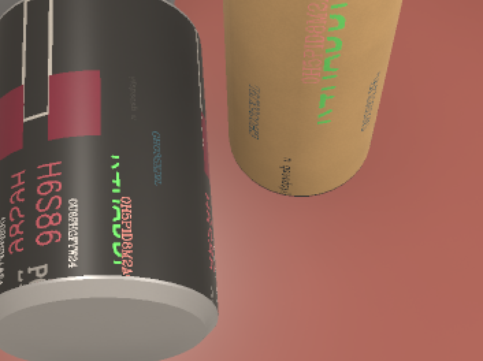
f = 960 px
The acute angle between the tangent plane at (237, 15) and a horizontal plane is 90°.
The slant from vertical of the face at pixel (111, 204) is 75°.
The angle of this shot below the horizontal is 62°.
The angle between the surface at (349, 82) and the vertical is 0°.
